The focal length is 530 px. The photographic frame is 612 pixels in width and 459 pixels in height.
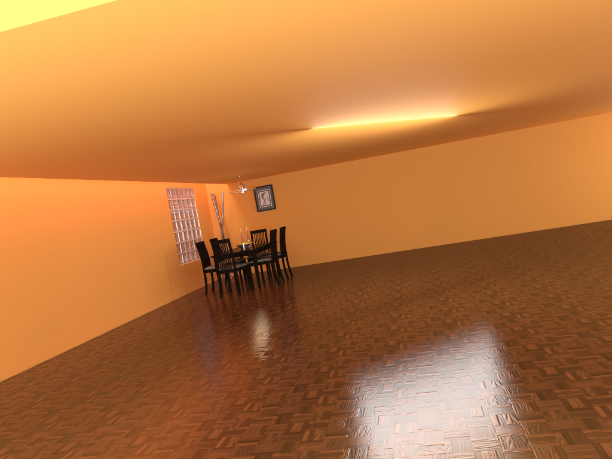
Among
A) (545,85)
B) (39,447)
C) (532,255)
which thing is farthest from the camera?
(532,255)

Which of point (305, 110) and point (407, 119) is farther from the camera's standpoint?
point (407, 119)

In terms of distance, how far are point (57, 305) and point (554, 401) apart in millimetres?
4777

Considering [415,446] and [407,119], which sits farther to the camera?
[407,119]

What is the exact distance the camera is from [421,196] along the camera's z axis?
362 inches

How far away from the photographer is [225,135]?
4229 mm

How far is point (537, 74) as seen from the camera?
390 centimetres

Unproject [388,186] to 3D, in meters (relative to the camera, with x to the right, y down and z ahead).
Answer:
(1.45, -0.75, 9.29)

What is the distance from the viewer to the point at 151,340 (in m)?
5.26

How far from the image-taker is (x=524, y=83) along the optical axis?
4232 millimetres

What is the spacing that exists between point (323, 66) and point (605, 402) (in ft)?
6.54

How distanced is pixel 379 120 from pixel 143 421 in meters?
3.24

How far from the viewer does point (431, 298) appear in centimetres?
496

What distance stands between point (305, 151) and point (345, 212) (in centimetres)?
315

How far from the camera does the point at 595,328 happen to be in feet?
10.7

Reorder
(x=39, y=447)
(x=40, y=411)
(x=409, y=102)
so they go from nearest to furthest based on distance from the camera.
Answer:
(x=39, y=447)
(x=40, y=411)
(x=409, y=102)

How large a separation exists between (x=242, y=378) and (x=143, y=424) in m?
0.73

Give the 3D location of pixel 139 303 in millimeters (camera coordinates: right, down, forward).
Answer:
(-2196, 982, 6993)

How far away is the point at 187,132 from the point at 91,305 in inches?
122

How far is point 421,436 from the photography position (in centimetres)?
224

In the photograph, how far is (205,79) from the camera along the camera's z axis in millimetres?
2511

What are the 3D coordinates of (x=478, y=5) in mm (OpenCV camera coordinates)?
(688, -894, 2116)

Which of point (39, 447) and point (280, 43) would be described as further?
point (39, 447)
